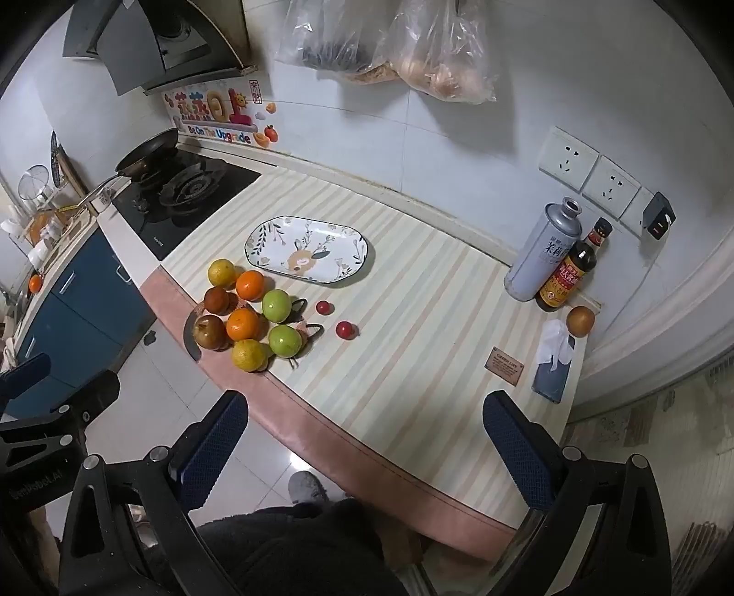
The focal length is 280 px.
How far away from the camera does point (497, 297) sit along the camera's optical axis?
0.548 m

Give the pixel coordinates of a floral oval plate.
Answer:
(261, 234)

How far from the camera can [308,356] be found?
1.612 feet

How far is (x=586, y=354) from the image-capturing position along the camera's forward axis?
51.1cm

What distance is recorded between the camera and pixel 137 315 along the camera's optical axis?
4.073 ft

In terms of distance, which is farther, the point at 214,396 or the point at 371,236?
the point at 214,396

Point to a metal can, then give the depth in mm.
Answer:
[542, 252], 422 mm

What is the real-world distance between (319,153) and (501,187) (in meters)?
0.473

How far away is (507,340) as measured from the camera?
0.502 metres

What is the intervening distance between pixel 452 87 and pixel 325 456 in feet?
1.900

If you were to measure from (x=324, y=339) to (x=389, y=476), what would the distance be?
26.5cm

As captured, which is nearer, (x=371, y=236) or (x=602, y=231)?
(x=602, y=231)

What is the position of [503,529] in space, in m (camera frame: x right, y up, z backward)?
(0.234, -0.368, -0.332)

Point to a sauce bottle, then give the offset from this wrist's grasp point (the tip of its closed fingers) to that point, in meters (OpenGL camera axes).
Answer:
[566,279], offset (0.380, 0.098, -0.307)

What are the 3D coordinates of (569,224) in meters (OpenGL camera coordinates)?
(0.333, 0.144, -0.360)

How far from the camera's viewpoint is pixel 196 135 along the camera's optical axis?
0.902m

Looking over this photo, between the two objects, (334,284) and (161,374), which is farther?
(161,374)

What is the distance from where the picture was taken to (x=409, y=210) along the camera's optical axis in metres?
0.645

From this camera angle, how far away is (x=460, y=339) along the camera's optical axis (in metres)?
0.504

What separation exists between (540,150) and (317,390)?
1.848 ft

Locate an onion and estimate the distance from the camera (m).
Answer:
[580,321], 0.467 m
